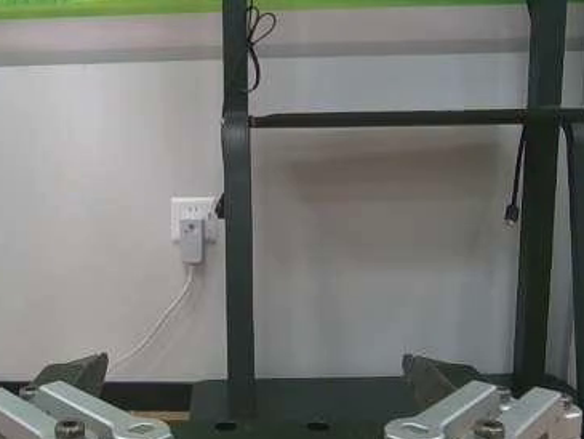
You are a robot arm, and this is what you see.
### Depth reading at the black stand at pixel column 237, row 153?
924 millimetres

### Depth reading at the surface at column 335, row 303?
1240 millimetres

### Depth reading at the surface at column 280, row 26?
1154 millimetres

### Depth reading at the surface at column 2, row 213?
1174 millimetres

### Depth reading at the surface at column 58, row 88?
1144 millimetres

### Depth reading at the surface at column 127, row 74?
1148 millimetres

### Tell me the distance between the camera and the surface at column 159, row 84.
1154 millimetres

